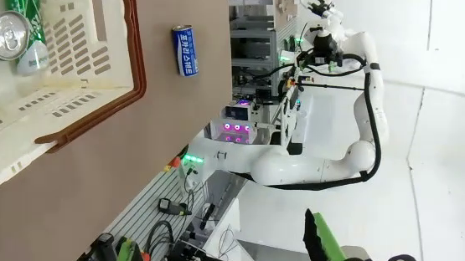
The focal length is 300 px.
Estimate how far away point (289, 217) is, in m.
3.782
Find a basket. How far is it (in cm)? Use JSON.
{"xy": [135, 44], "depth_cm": 33.5}
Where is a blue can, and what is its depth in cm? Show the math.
Pixel: (183, 49)
Edge pixels: (174, 52), (195, 49)
Size in the image = sqrt((195 - 174)^2 + (52 - 49)^2) = 21 px
Physical size ≈ 5.6 cm
Distance = focal length * physical size / size in the image = 300 * 5.6 / 21 = 80.0 cm
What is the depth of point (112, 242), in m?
0.834
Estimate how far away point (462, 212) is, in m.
3.035
